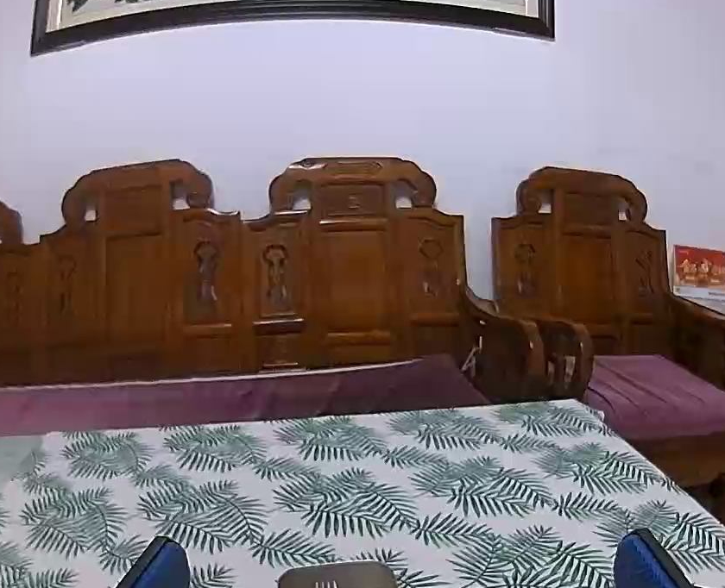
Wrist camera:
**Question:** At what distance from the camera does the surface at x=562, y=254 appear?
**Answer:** Approx. 1.7 m.

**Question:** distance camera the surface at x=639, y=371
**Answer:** Approx. 1.5 m.

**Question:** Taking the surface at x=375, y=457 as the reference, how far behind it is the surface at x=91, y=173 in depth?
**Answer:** Approx. 0.7 m.

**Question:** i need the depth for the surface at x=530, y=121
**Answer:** Approx. 1.7 m.

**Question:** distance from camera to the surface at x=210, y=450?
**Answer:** Approx. 0.9 m.

